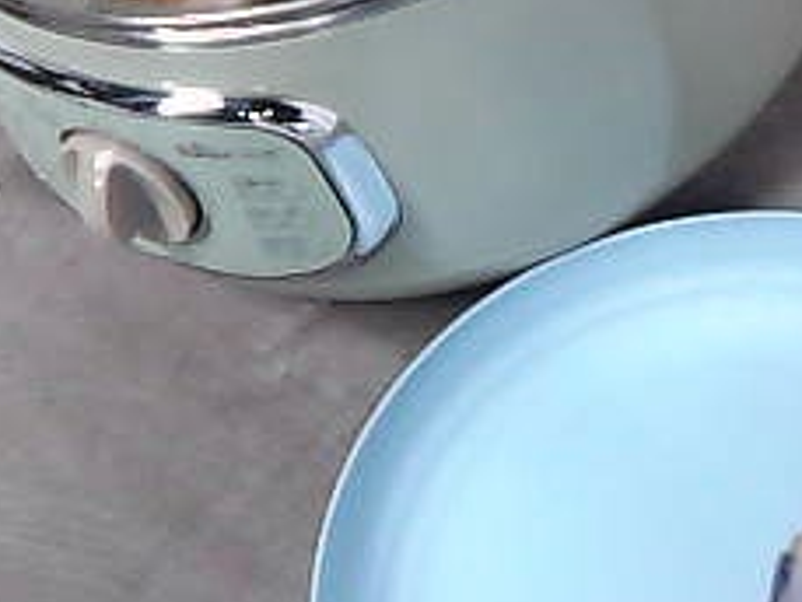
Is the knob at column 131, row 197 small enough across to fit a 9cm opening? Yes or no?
yes

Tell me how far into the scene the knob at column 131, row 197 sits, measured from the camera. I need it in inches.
15.3in

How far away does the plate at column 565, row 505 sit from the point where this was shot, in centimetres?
39.9cm

